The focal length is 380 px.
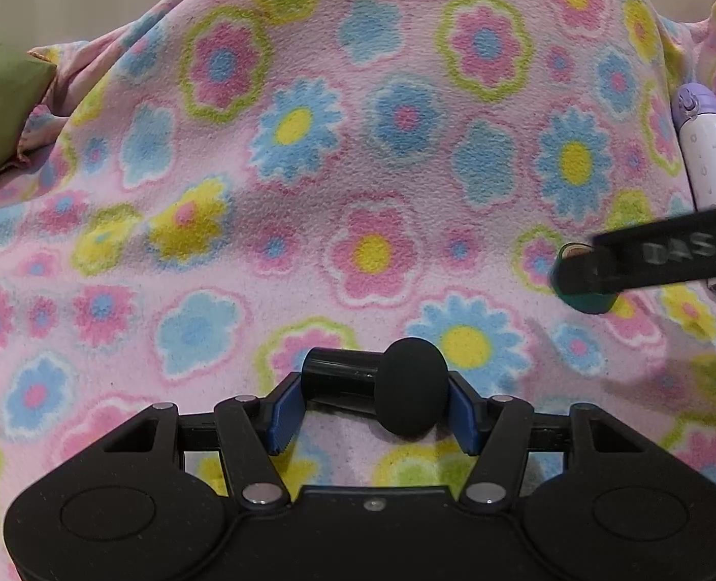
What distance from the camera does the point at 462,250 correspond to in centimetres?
22.6

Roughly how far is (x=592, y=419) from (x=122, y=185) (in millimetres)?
294

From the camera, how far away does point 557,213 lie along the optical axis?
0.223 meters

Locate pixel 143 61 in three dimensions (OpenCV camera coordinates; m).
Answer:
(-0.156, -0.164, 0.203)

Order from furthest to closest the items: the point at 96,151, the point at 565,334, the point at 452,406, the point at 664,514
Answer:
the point at 96,151, the point at 565,334, the point at 452,406, the point at 664,514

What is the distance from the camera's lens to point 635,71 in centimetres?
19.3

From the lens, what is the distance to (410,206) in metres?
0.222

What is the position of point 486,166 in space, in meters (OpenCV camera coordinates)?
(0.079, -0.078, 0.218)

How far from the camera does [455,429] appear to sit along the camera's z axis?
0.384 ft

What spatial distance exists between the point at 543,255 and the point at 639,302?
0.246ft

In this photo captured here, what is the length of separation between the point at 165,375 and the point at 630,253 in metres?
0.197

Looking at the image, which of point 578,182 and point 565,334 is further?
point 578,182

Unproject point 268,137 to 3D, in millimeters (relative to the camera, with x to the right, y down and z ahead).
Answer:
(-56, -95, 218)

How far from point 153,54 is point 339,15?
5.28 inches

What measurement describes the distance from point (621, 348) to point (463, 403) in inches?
4.92

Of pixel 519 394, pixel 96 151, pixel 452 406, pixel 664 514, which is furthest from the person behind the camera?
pixel 96 151

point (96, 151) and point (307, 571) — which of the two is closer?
point (307, 571)

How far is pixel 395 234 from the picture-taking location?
8.78 inches

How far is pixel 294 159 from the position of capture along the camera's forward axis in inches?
8.26

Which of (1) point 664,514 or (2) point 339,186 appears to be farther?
(2) point 339,186

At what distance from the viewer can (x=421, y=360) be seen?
0.131 m

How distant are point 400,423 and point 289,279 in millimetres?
113

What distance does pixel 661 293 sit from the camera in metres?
0.202
